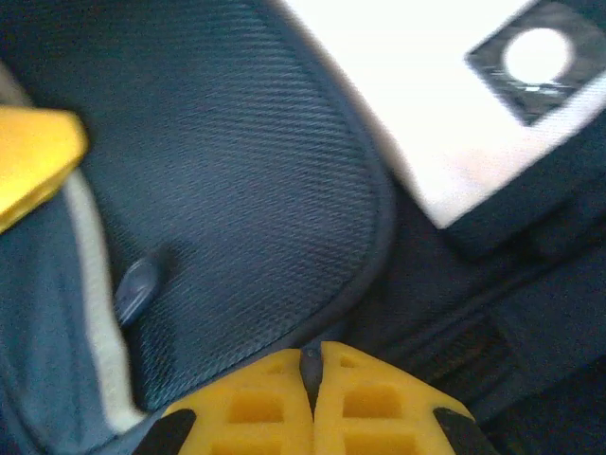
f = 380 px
Which object lies further away from the lens, point (417, 436) or point (53, 437)? point (53, 437)
What distance is point (114, 379) from the camera at in mm? 119 mm
Where along the depth axis is point (474, 215), counting from the camera in mm? 99 mm
What's the camera depth reading for point (362, 293) in mm? 104 mm
Range to point (254, 141) in mm? 118 mm
Point (140, 385) is how far from the camera in mm? 118 mm
